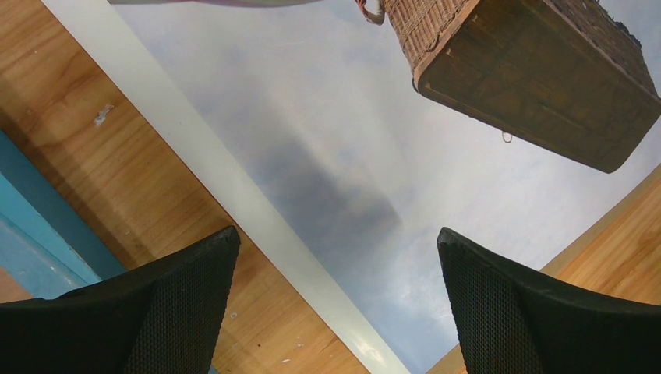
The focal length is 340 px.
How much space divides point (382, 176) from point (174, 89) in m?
0.098

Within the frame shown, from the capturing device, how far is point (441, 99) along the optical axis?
0.167m

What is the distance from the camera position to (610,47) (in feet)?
0.641

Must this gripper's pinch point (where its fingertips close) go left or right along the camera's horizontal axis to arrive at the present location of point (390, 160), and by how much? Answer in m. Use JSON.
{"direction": "right", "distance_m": 0.027}

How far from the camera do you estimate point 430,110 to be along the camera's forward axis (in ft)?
0.548

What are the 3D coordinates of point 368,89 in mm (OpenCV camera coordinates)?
(15, -47, 154)

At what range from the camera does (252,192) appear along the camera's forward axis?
14.8cm

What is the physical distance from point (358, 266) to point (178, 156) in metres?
0.099

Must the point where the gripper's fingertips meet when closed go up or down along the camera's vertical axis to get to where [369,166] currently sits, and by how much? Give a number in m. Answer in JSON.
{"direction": "up", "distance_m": 0.030}

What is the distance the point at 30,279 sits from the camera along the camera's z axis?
0.113m

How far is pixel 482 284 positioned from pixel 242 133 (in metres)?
0.106

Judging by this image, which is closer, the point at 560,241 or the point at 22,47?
the point at 22,47

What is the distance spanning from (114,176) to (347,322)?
0.130 meters

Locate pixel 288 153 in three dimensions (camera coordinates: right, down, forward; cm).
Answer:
(-2.1, -1.7, 14.9)

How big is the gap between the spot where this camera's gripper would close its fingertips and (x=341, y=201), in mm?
19

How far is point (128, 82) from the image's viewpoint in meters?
0.124

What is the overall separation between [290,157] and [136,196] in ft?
0.212

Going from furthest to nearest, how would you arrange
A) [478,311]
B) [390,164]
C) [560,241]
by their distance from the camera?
1. [560,241]
2. [390,164]
3. [478,311]

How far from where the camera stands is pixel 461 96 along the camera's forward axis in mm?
170

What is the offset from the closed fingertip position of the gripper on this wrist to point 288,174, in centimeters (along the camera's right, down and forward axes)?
(-2.1, -2.6, 0.2)

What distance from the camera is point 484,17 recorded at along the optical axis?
16.5cm

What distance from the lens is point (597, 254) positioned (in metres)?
0.240

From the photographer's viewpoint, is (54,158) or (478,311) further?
(54,158)

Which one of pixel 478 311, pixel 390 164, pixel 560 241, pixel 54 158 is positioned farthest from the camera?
pixel 560 241

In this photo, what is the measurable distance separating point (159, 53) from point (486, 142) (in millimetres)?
161

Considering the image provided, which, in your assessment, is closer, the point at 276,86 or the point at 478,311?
the point at 478,311

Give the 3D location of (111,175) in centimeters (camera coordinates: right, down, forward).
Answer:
(-8.9, -0.6, 13.1)
